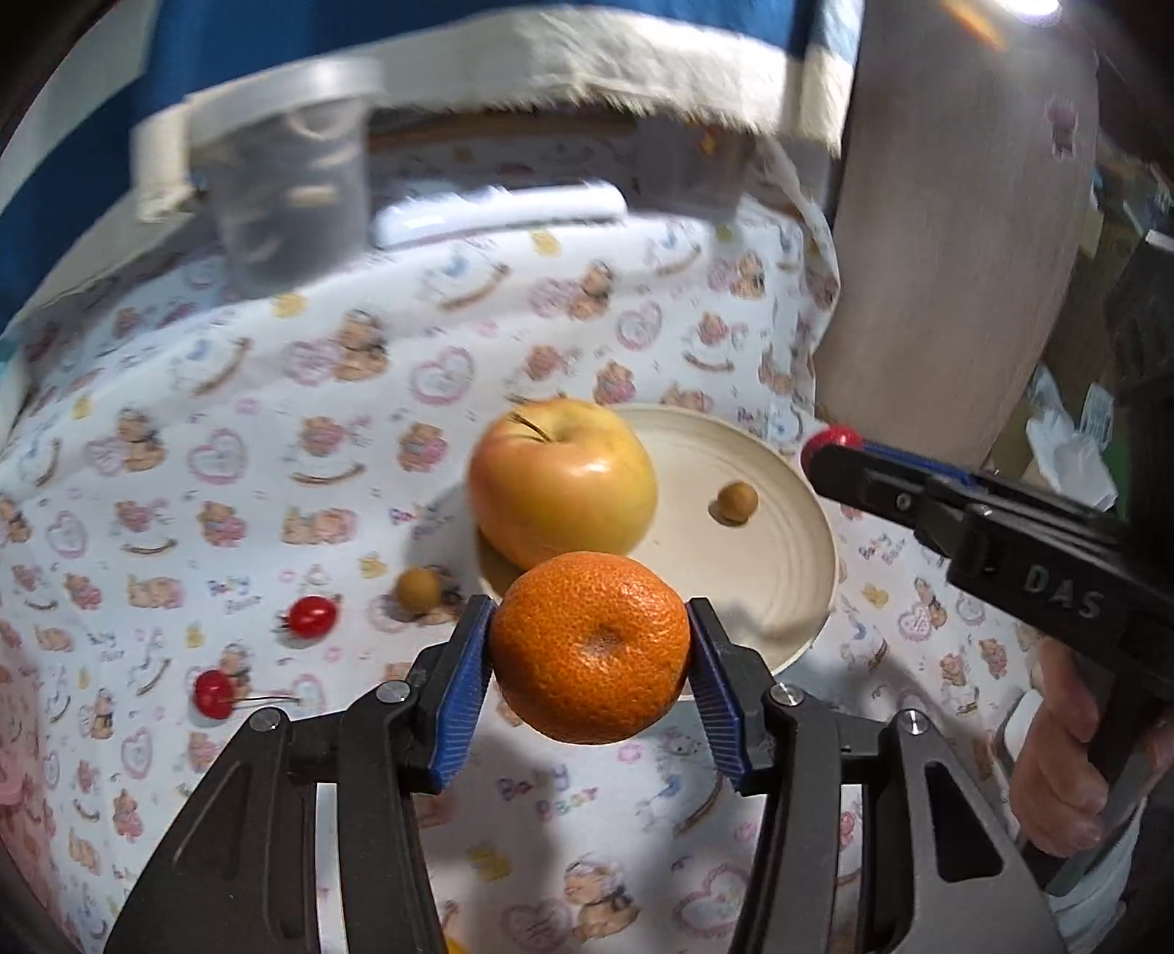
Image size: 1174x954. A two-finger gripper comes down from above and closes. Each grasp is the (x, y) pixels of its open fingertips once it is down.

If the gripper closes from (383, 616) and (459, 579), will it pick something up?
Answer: Yes

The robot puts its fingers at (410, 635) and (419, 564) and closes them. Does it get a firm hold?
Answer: Yes

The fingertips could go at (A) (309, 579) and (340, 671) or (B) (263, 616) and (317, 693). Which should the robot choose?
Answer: A

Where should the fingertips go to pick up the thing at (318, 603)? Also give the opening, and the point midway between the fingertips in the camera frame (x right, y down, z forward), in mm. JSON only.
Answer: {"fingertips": [[269, 662], [366, 586]], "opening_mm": 71, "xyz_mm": [-140, 71, 199]}

